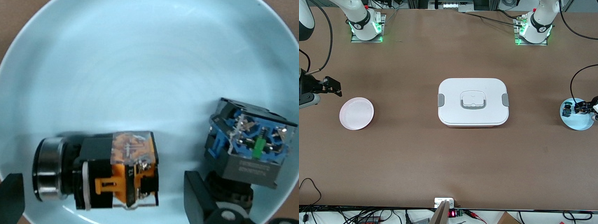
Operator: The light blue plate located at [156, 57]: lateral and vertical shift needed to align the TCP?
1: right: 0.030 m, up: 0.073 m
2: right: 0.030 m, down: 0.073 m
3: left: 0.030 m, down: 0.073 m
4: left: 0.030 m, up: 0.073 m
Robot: 1
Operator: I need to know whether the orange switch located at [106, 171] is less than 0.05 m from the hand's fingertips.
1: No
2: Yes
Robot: 2
